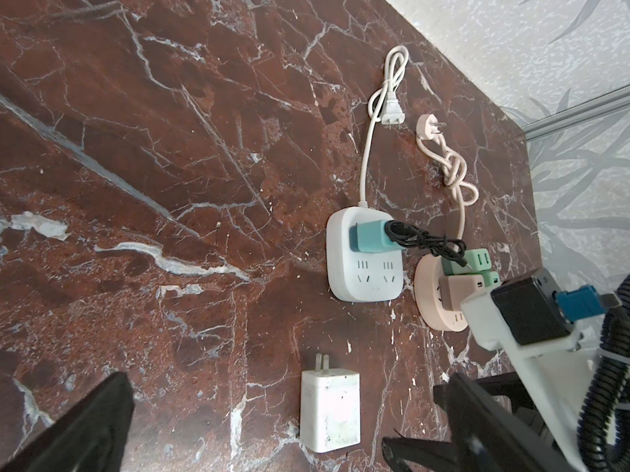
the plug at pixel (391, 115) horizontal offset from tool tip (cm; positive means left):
-14.5
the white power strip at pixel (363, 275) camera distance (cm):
33.4
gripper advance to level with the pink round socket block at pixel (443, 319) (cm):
24.0
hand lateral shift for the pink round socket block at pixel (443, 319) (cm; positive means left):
-20.0
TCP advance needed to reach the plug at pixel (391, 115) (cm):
38.9
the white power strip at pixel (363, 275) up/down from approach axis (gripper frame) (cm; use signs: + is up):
-11.6
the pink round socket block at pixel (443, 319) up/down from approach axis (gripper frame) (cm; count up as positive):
-20.5
